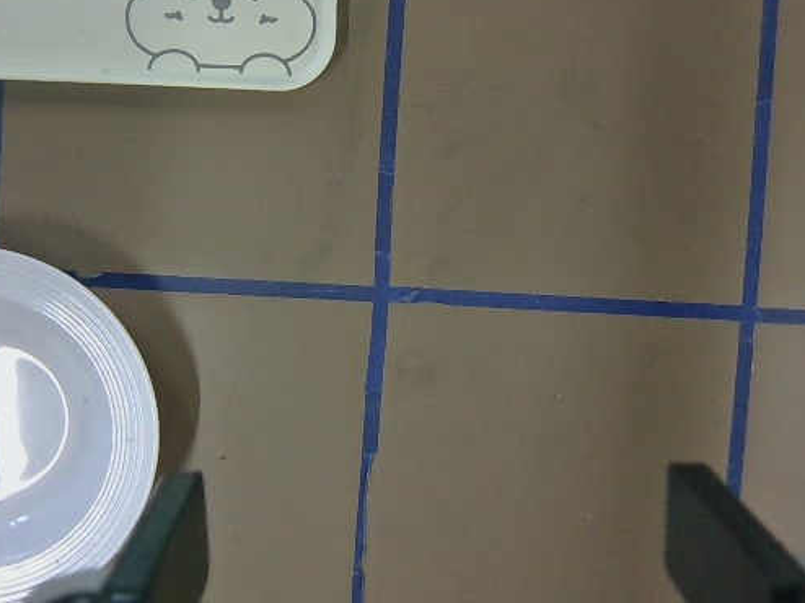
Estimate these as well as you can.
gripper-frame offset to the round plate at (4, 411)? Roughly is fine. Left 24 cm; down 10 cm; forward 30 cm
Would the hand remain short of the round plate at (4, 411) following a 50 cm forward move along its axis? No
